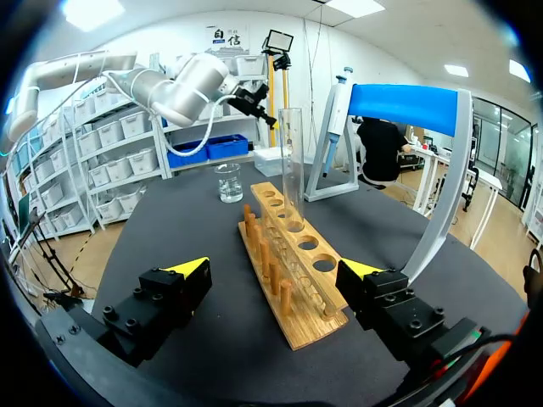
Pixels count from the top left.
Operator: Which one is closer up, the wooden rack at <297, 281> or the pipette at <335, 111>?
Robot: the wooden rack
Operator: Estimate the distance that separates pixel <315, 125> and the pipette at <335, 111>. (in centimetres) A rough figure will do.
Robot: Just about 251 cm.
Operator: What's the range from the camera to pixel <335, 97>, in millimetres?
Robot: The camera is 281 mm from pixel <335, 97>.
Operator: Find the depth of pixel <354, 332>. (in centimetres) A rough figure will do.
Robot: I'd say 14 cm.
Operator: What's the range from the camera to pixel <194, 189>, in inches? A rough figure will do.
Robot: Pixel <194, 189> sits about 20 in away.
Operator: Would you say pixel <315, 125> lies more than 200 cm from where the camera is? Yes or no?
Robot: Yes
